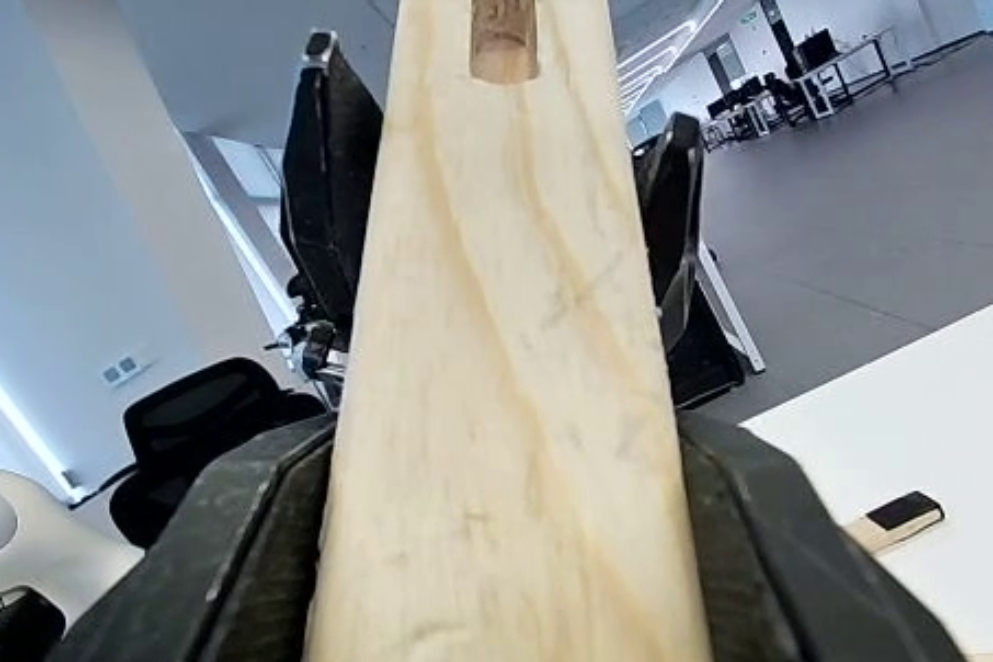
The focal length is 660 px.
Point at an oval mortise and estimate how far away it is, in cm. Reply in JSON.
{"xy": [500, 27], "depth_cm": 11.0}
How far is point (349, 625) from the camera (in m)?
0.067
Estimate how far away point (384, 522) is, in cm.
7.2
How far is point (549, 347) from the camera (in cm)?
8.3
